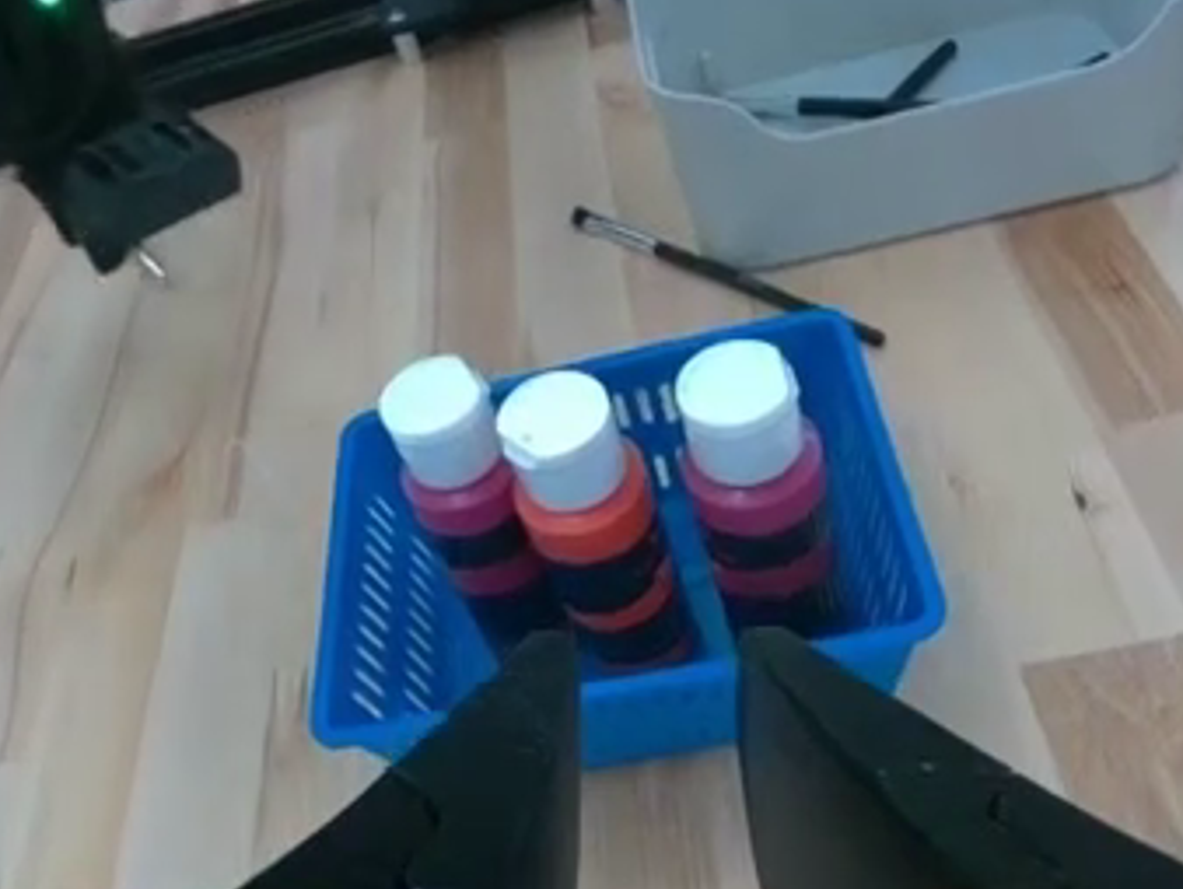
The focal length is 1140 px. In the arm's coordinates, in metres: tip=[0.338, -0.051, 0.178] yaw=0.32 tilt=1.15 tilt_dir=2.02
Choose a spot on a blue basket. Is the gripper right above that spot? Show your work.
Blue basket: pixel (407, 659)
Spot straight below the gripper: below the image
Offset right in the image ≈ -0.103 m
Offset up in the image ≈ 0.131 m
Image right, in the arm's axes = (cos(yaw), sin(yaw)) = (cos(0.32), sin(0.32)) = (0.949, 0.315)
Image up, in the arm's axes = (-sin(yaw), cos(yaw)) = (-0.315, 0.949)
Move = offset right · image right + offset up · image up = -0.103 · (0.949, 0.315) + 0.131 · (-0.315, 0.949) = (-0.139, 0.092) m
New position = tip + move = (0.338, -0.051) + (-0.139, 0.092) = (0.199, 0.041) m
Length of the move = √((-0.139)² + 0.092²) = 0.167 m
Lined up (within 0.02 m)? 0.167 ≥ 0.02, so no
